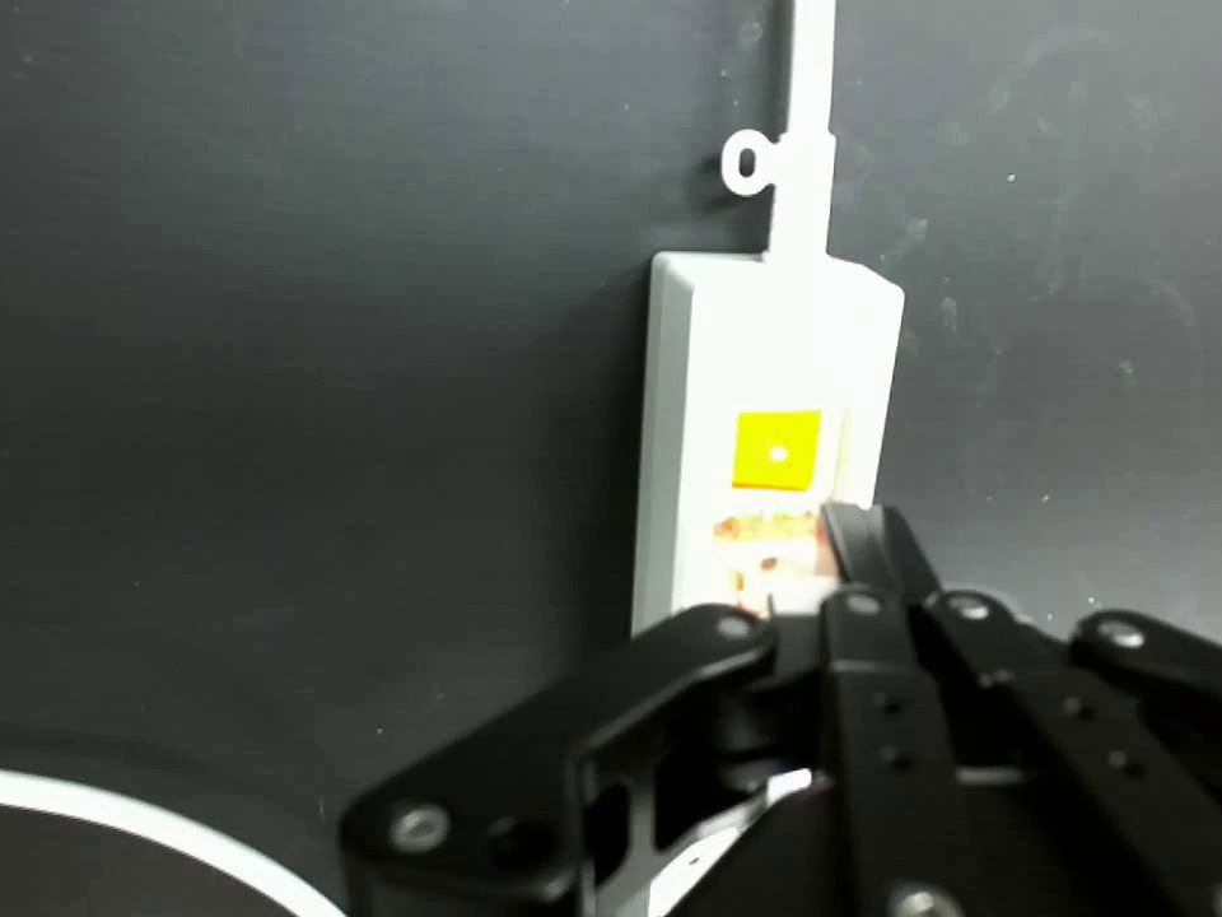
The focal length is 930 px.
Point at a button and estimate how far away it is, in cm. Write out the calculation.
Position in the image: (778, 437)
Edge pixels: (736, 447), (816, 452)
Apparent size = √((816 - 736)² + (452 - 447)²) = 80 px
Physical size ≈ 2.0 cm
Depth = focal length × physical size / apparent size = 930 × 2.0 / 80 = 23.2 cm
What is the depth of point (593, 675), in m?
0.109
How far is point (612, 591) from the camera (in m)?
0.262
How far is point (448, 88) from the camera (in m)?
0.204
